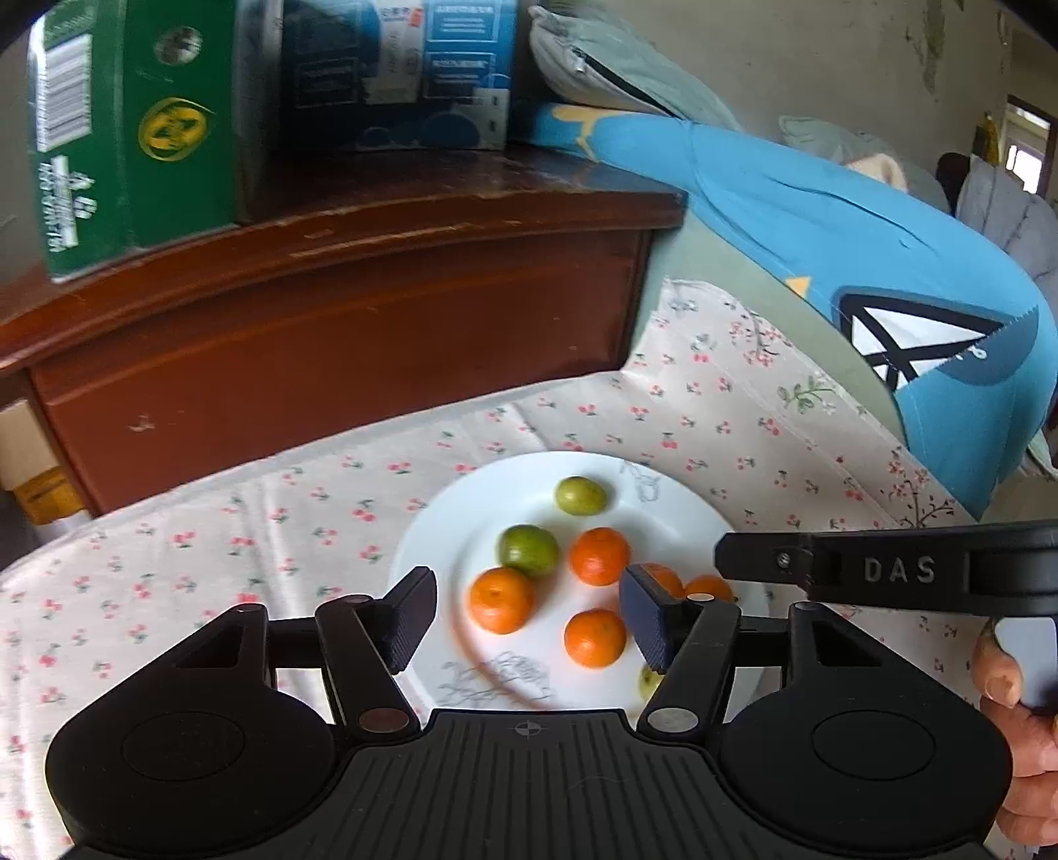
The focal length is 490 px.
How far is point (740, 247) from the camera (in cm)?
31.1
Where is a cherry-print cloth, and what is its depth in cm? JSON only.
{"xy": [714, 401], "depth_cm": 37.0}
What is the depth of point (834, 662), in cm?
7.5
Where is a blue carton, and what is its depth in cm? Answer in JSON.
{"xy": [372, 73], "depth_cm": 35.0}
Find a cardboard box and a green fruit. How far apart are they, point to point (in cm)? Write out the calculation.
Cardboard box: pixel (200, 126), depth ≈ 14.7 cm
Green fruit: pixel (578, 497), depth ≈ 29.0 cm
Offset across the image ≈ 24.8 cm
Depth offset = 29.0 - 14.7 = 14.3 cm
Straight-line distance = sqrt(offset across the image^2 + depth offset^2) = sqrt(24.8^2 + 14.3^2) = 28.6 cm
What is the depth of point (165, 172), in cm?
15.1
